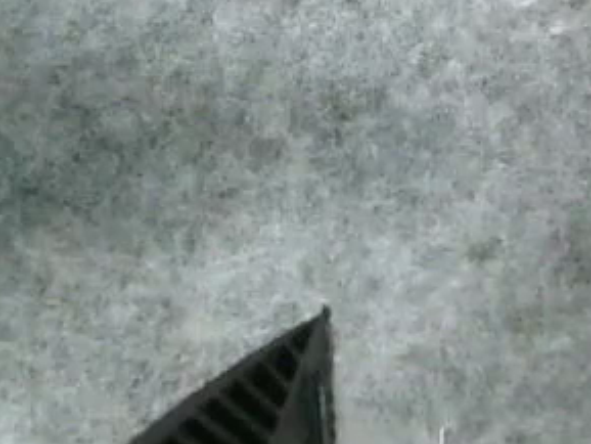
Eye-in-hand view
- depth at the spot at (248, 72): 0.17 m
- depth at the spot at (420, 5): 0.18 m
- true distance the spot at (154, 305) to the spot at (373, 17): 0.07 m
